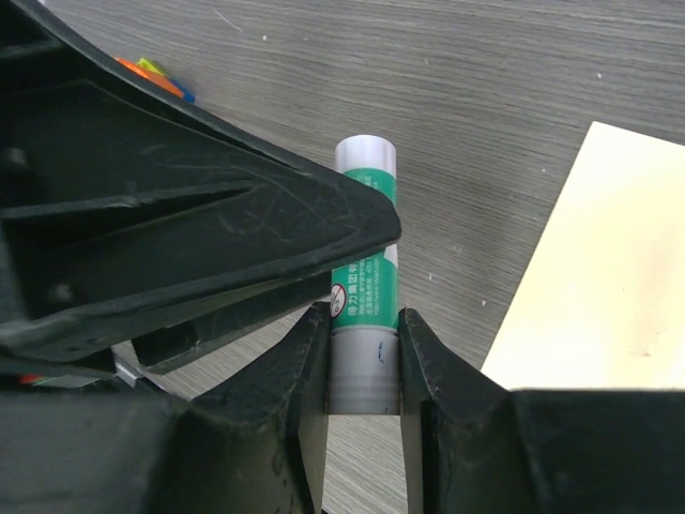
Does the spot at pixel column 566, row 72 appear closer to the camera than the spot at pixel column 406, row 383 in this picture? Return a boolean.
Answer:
false
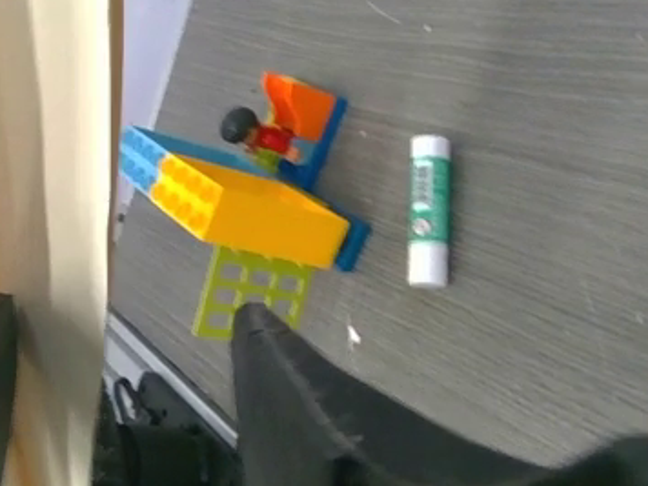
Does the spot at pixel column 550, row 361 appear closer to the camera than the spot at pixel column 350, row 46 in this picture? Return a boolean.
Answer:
true
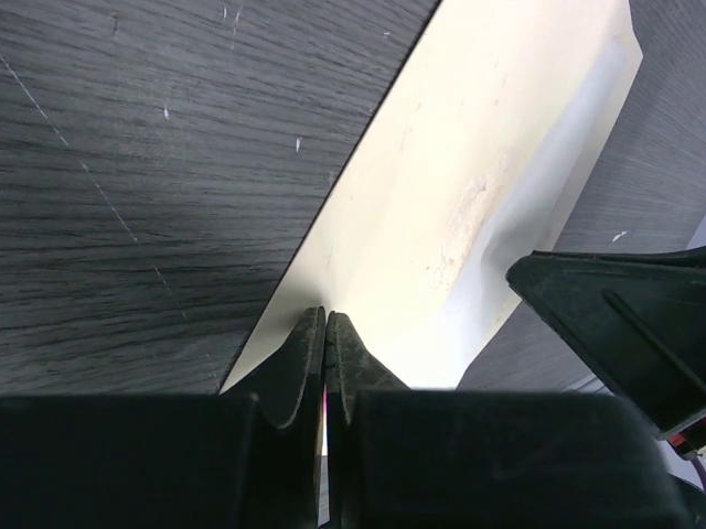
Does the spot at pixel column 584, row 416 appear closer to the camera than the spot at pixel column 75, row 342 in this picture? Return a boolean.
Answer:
true
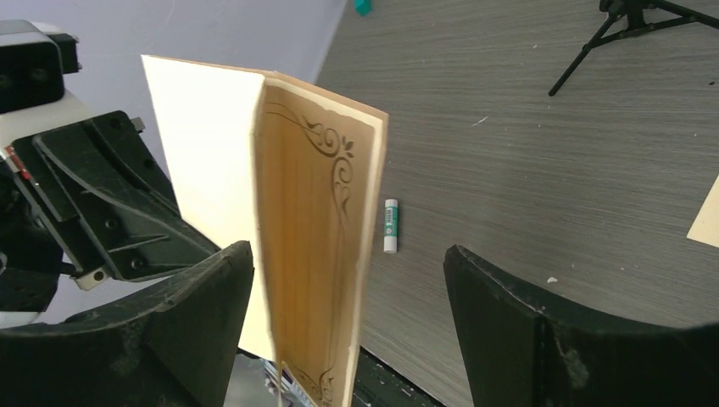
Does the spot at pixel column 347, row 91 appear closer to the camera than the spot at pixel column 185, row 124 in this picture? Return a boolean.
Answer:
false
